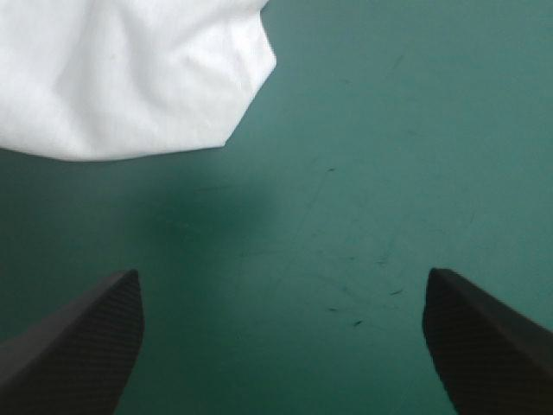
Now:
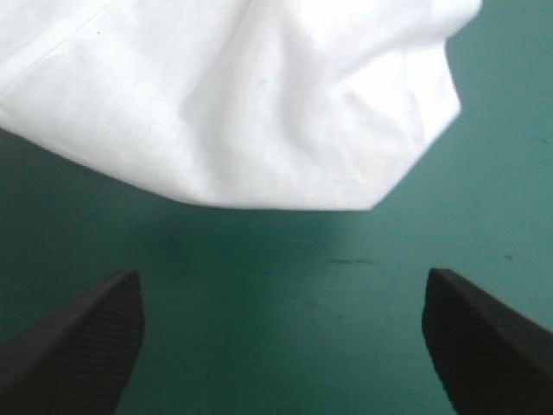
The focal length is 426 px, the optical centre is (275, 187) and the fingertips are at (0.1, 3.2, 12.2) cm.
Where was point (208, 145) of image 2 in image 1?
[80, 111]
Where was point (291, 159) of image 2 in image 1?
[149, 114]
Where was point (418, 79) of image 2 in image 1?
[241, 42]
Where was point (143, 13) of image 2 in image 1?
[10, 15]
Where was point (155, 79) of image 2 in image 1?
[28, 66]
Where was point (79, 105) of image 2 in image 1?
out of view
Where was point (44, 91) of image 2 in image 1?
out of view
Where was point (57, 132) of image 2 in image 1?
out of view
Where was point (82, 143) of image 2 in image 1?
out of view
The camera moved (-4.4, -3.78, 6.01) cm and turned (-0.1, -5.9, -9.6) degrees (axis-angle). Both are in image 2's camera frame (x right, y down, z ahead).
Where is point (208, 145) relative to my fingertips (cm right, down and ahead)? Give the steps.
Same point in image 1: (80, 111)
Lens distortion: small
Without the rotation = (80, 111) rotated by (0.1, 5.9, 9.6) degrees = (145, 86)
Shift in x = 145 − 208 = -63 px
Pixels from centre = 145 − 275 = -130 px
Depth = (focal length × move right − pixels from centre × move ahead) / shift = (426 × (-4.4) − (-130) × 6.01) / (-63) = (-1874.4 − (-781.3)) / (-63) = -1093.1 / (-63) = 17.4 cm
Right of the camera = (x − centre x) × depth / focal length = (208 − 275) × 17.4 / 426 = -2.7 cm
Down from the camera = (y − centre y) × depth / focal length = (145 − 187) × 17.4 / 426 = -1.7 cm
From the fingertips = (right, down, depth) − fingertips = (-2.7, -1.7, 17.4) − (0.1, 3.2, 12.2) = (-2.8, -4.9, 5.2) cm
Between the fingers? no
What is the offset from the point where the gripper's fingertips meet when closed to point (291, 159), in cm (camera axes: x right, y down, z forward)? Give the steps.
Same point in image 1: (149, 114)
Lens distortion: small
Without the rotation = (149, 114) rotated by (0.1, 5.9, 9.6) degrees = (209, 99)
Shift in x = 209 − 291 = -82 px
Pixels from centre = 209 − 275 = -66 px
Depth = (focal length × move right − pixels from centre × move ahead) / shift = (426 × (-4.4) − (-66) × 6.01) / (-82) = (-1874.4 − (-396.66)) / (-82) = -1477.74 / (-82) = 18.0 cm
Right of the camera = (x − centre x) × depth / focal length = (291 − 275) × 18.0 / 426 = 0.7 cm
Down from the camera = (y − centre y) × depth / focal length = (159 − 187) × 18.0 / 426 = -1.2 cm
From the fingertips = (right, down, depth) − fingertips = (0.7, -1.2, 18.0) − (0.1, 3.2, 12.2) = (0.6, -4.4, 5.8) cm
Between the fingers? no
